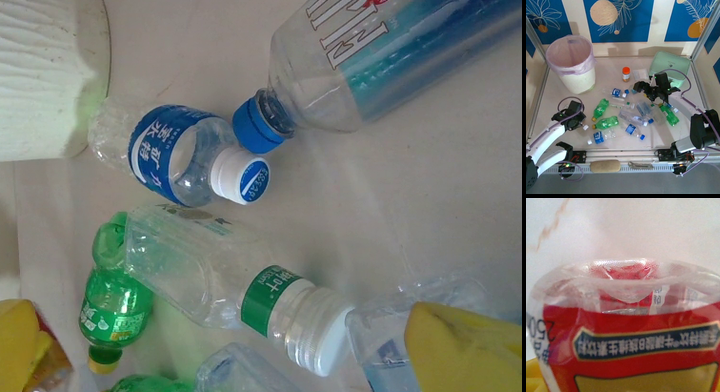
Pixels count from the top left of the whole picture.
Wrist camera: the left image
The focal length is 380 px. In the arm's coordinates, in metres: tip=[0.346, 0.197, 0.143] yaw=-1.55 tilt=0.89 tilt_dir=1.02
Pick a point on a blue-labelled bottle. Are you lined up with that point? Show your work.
Blue-labelled bottle: pixel (175, 151)
Spot straight below the gripper: (410, 249)
Error right in the image ≈ -0.112 m
Error up in the image ≈ 0.048 m
Image right, in the arm's axes = (cos(yaw), sin(yaw)) = (cos(-1.55), sin(-1.55)) = (0.021, -1.000)
Image up, in the arm's axes = (-sin(yaw), cos(yaw)) = (1.000, 0.021)
Move = error right × image right + error up × image up = -0.112 × (0.021, -1.000) + 0.048 × (1.000, 0.021) = (0.046, 0.113) m
Goal = tip + move = (0.346, 0.197) + (0.046, 0.113) = (0.392, 0.310) m
Length of the move = √(0.046² + 0.113²) = 0.122 m
Lined up (within 0.02 m)? 0.122 ≥ 0.02, so no
